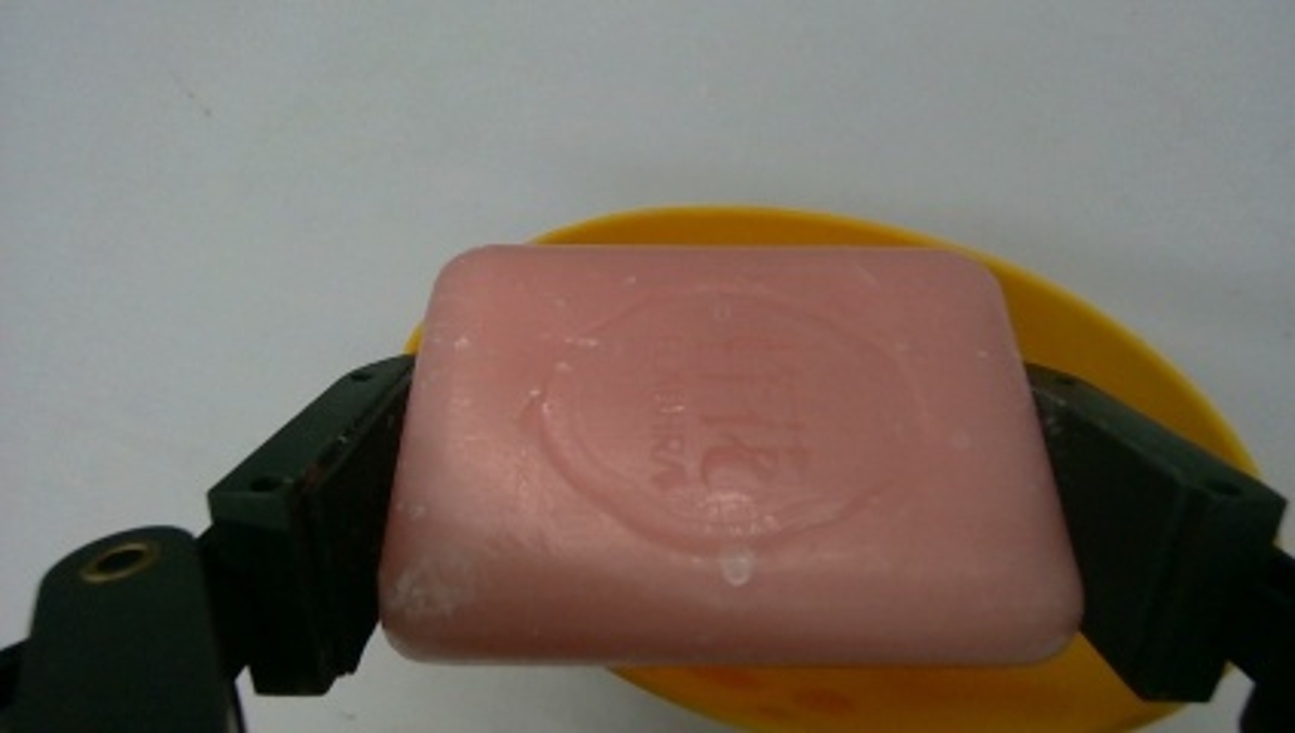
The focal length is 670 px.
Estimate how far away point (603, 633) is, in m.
0.07
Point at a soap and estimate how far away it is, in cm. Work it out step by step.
Pixel: (725, 474)
Endpoints: (402, 453), (1046, 458)
Apparent span = sqrt((1046 - 402)^2 + (458 - 453)^2) = 644 px
Real span: about 7.3 cm
Distance = focal length * real span / apparent span = 670 * 7.3 / 644 = 7.6 cm
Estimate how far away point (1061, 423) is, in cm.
7.8
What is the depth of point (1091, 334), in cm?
8.7
